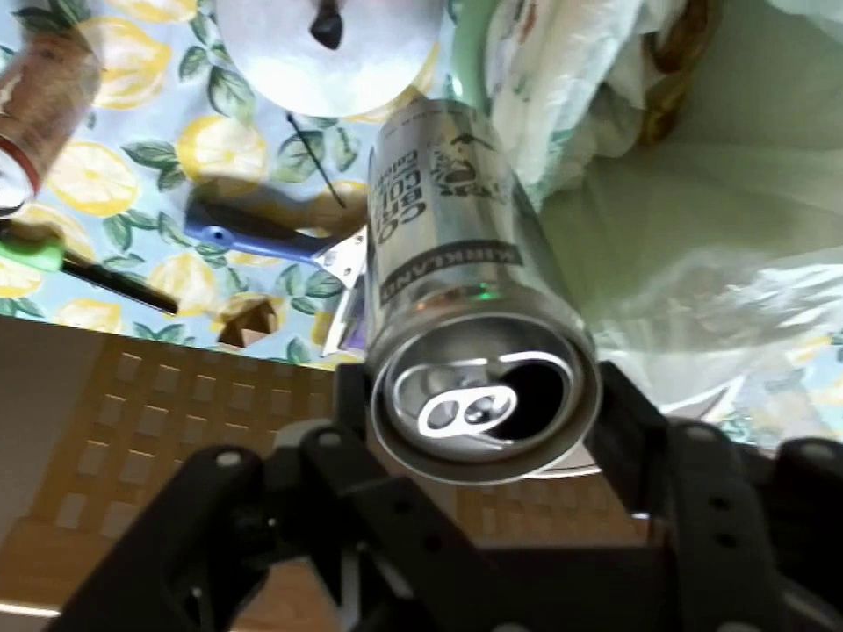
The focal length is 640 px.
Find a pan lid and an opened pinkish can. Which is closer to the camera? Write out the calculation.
Pan lid: pixel (330, 69), depth ≈ 46.5 cm
Opened pinkish can: pixel (28, 111), depth ≈ 38.9 cm
Comparison: 38.9 < 46.5
Answer: opened pinkish can
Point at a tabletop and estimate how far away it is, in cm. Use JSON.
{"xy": [132, 197], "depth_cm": 56.4}
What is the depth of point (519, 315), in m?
0.139
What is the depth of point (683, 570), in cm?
8.2
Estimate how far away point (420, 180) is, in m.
0.189
